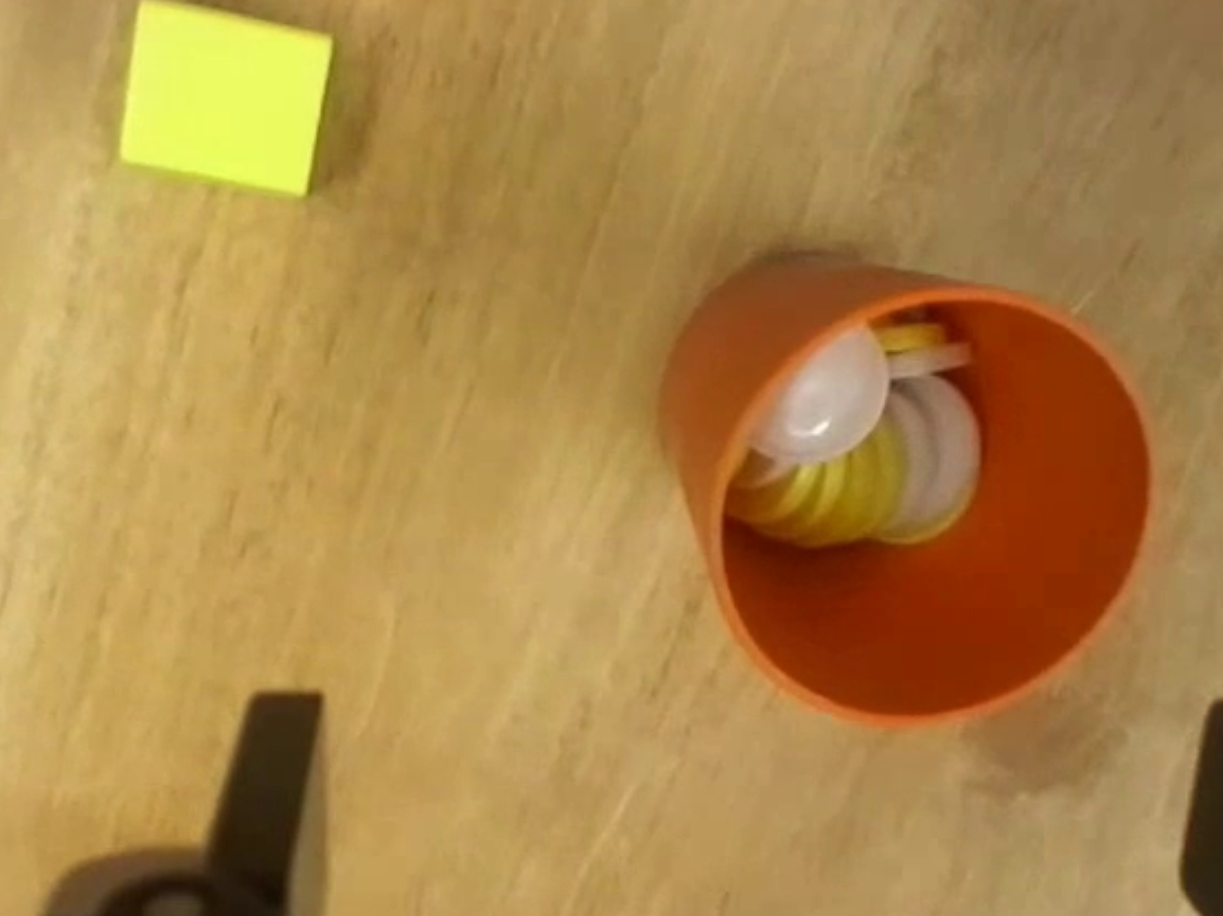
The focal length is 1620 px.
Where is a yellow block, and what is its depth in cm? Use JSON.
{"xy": [222, 120], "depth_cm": 28.9}
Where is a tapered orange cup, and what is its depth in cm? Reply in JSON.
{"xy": [910, 636], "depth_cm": 30.3}
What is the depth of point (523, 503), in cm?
35.2
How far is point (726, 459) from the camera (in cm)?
26.3
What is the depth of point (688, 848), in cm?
38.8
